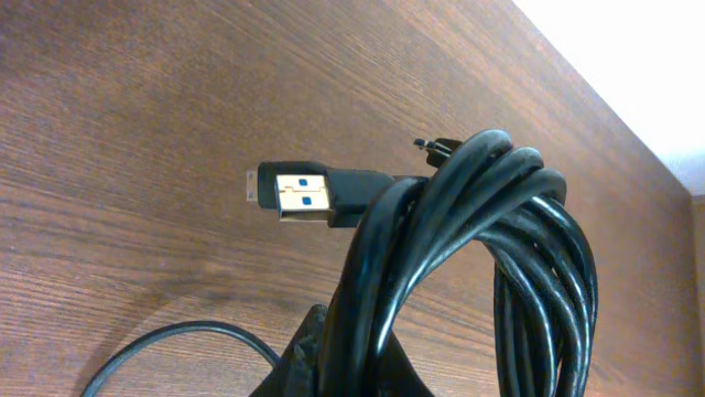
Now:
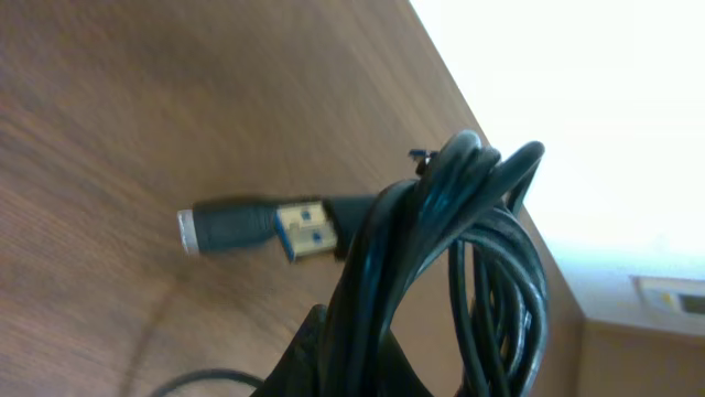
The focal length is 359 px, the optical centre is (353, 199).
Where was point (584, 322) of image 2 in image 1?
[690, 200]
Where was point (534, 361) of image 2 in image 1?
moved
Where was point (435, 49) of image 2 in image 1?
out of view
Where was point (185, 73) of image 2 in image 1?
[124, 51]
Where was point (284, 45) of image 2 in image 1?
out of view
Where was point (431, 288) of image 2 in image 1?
hidden
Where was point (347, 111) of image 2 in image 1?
[346, 37]
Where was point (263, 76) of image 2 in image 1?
[226, 24]
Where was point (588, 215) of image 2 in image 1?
[683, 74]
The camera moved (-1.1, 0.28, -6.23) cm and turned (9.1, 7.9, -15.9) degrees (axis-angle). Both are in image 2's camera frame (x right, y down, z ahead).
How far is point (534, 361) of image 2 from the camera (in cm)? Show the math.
Same point in image 1: it moved, so can't triangulate
Estimated depth ≈ 12.3 cm
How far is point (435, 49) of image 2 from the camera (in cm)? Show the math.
Same point in image 1: out of view, so can't triangulate
Estimated depth ≈ 49.5 cm
